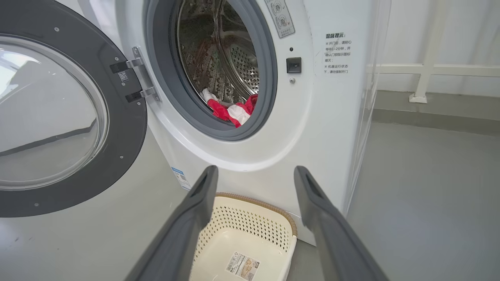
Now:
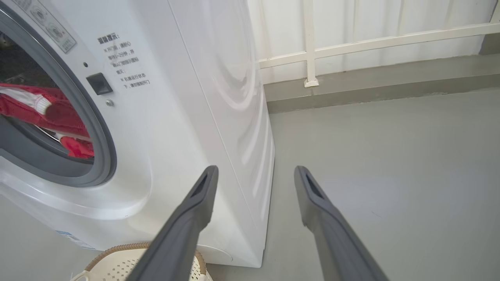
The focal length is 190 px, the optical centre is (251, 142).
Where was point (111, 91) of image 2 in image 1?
[299, 72]
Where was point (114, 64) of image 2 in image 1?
[326, 54]
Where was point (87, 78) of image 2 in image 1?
[287, 59]
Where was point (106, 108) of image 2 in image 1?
[286, 84]
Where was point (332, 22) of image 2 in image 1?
[462, 38]
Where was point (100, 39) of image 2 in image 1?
[328, 34]
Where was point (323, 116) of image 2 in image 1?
[424, 138]
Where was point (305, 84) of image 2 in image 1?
[411, 99]
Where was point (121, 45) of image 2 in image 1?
[342, 42]
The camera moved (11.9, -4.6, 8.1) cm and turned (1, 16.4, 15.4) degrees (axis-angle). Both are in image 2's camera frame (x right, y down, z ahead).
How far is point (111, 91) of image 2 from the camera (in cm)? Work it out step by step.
Same point in image 1: (299, 72)
Lens distortion: small
With the camera's turn undone = (299, 72) rotated by (-1, -16.4, -15.4) degrees = (225, 74)
Parallax in x = 225 - 111 = 114 px
Pixels from centre = 225 - 251 = -26 px
Depth = (focal length × move right - pixels from centre × move ahead) / parallax = (190 × 11.9 - (-26) × 8.1) / 114 = (2261 - (-210.6)) / 114 = 2471.6 / 114 = 21.7 cm
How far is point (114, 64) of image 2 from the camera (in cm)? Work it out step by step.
Same point in image 1: (326, 54)
Lens distortion: small
With the camera's turn undone = (326, 54) rotated by (-1, -16.4, -15.4) degrees = (245, 54)
Parallax in x = 245 - 114 = 131 px
Pixels from centre = 245 - 251 = -6 px
Depth = (focal length × move right - pixels from centre × move ahead) / parallax = (190 × 11.9 - (-6) × 8.1) / 131 = (2261 - (-48.6)) / 131 = 2309.6 / 131 = 17.6 cm
